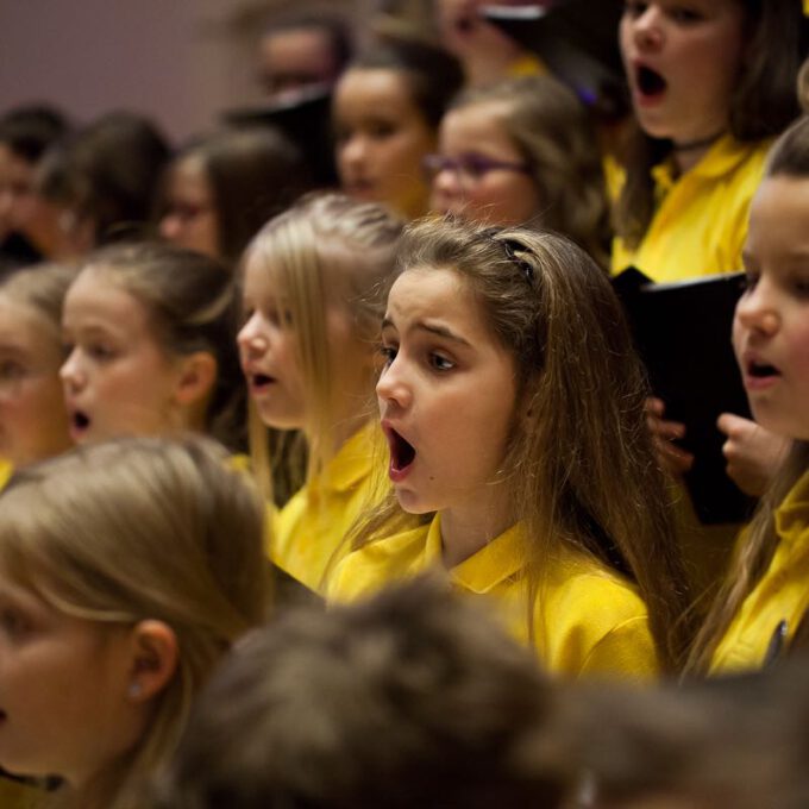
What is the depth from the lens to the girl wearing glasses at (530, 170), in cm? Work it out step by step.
Edges: (459, 95), (608, 265)
True size across the view ≈ 20.5 cm
Size in pixels = √((608 - 459)² + (265 - 95)²) = 226 px
Focal length ≈ 5170 px
Distance from the camera = focal length · true size / size in pixels = 5170 · 20.5 / 226 = 469.0 cm
